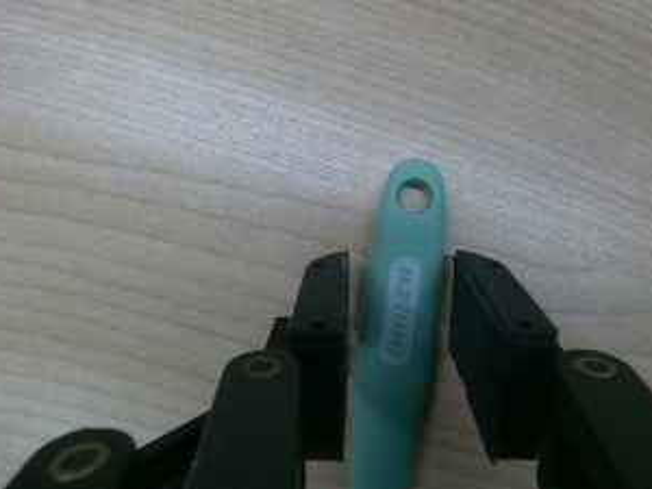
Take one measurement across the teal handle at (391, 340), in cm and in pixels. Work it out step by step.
True size ~ 1.4 cm
Opposite edges: (361, 337), (432, 346)
Size in the image = sqrt((432 - 361)**2 + (346 - 337)**2) = 72 px
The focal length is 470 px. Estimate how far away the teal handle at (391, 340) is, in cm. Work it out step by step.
Distance = focal length * true size / size in the image = 470 * 1.4 / 72 = 9.1 cm
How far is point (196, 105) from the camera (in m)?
0.114
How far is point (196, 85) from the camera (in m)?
0.114
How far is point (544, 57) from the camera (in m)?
0.110
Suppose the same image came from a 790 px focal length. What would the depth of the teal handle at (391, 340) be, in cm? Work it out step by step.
Distance = focal length * true size / size in the image = 790 * 1.4 / 72 = 15.4 cm
